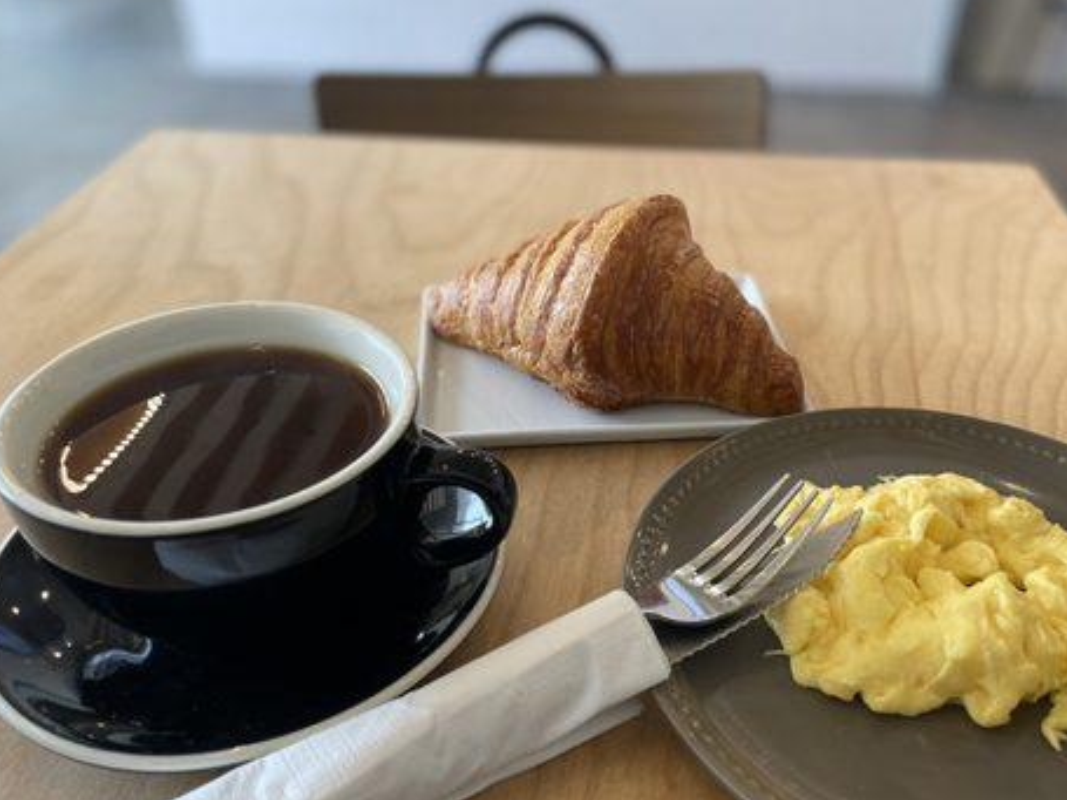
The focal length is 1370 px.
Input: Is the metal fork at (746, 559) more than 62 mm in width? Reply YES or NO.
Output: NO
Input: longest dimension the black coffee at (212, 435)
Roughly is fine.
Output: approx. 108 mm
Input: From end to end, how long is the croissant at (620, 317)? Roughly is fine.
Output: approx. 147 mm
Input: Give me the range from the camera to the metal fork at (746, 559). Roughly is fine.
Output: approx. 439 mm
